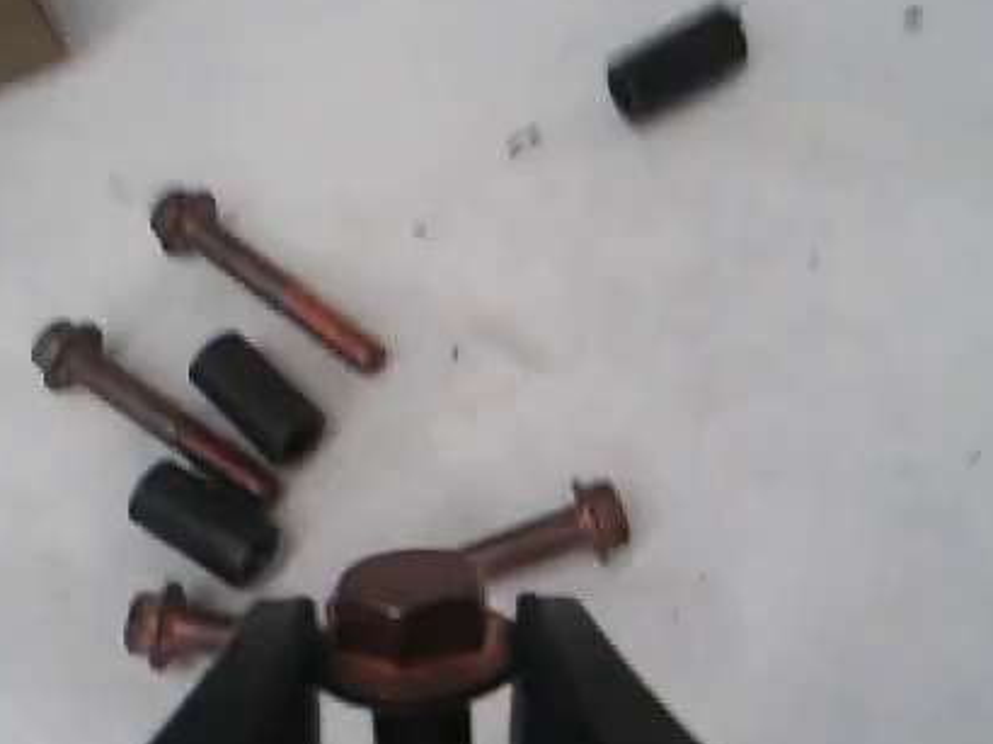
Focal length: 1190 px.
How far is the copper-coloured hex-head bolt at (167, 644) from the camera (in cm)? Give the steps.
Real size ≈ 1.6 cm
Endpoints: (153, 668), (192, 604)
Apparent size = sqrt((192 - 153)^2 + (668 - 604)^2) = 75 px
Distance = focal length * real size / apparent size = 1190 * 1.6 / 75 = 25.4 cm
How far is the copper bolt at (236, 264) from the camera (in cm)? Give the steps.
Real size ≈ 6.9 cm
Endpoints: (161, 198), (355, 370)
Apparent size = sqrt((355 - 161)^2 + (370 - 198)^2) = 259 px
Distance = focal length * real size / apparent size = 1190 * 6.9 / 259 = 31.7 cm
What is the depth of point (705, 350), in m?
0.297
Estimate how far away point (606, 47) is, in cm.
33.3
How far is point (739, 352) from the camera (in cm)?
29.6
